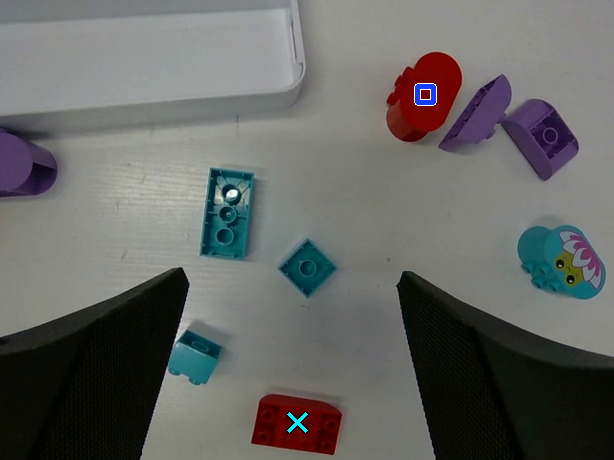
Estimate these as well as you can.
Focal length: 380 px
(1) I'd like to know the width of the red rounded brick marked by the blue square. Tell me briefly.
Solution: It measures about 40 mm.
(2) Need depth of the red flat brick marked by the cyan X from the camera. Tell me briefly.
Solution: I'd estimate 275 mm.
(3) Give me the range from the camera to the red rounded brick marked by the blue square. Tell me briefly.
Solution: Depth: 273 mm.
